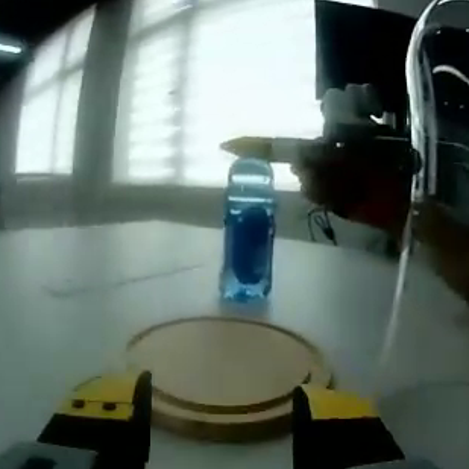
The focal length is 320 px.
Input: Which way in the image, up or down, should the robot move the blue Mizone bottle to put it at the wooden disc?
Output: Down.
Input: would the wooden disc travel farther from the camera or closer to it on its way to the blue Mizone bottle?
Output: Farther.
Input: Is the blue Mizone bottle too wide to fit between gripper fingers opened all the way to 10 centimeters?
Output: No.
